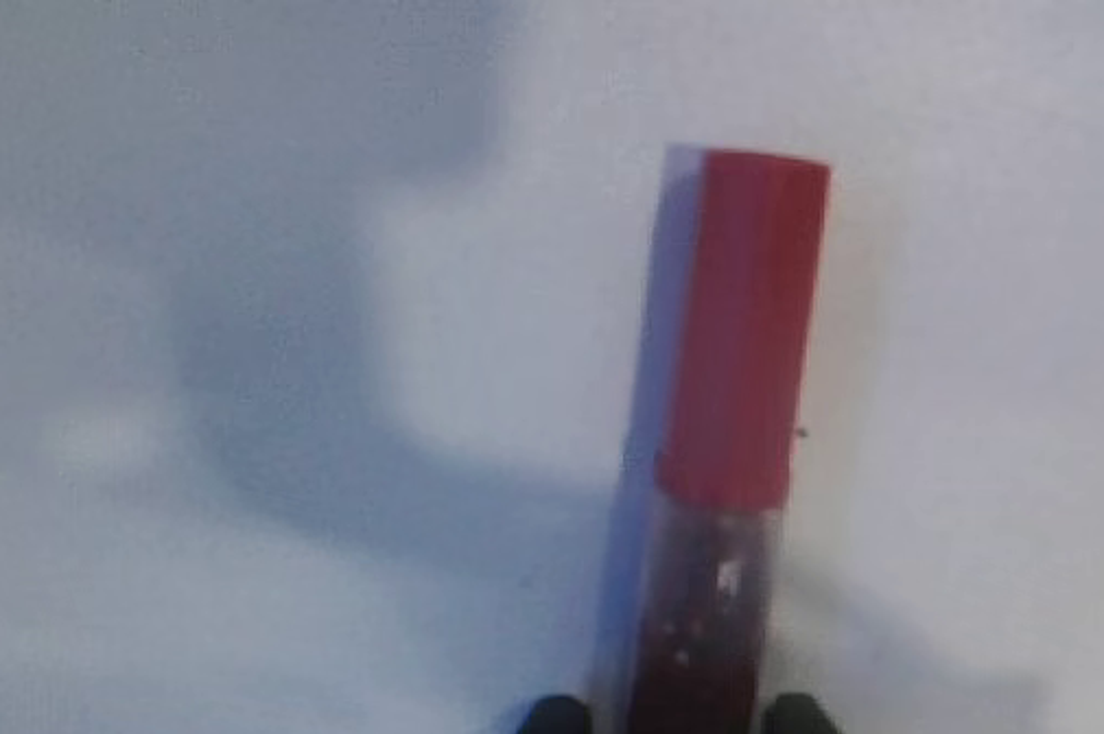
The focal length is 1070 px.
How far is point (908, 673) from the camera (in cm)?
12.1
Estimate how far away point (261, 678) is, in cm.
11.7
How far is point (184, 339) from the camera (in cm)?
10.3
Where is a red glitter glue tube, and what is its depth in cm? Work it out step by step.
Location: (724, 464)
Edges: (643, 596), (765, 612)
Size in pixels = √((765 − 643)² + (612 − 596)²) = 123 px
Actual size ≈ 1.2 cm
Distance = focal length × actual size / size in pixels = 1070 × 1.2 / 123 = 10.4 cm
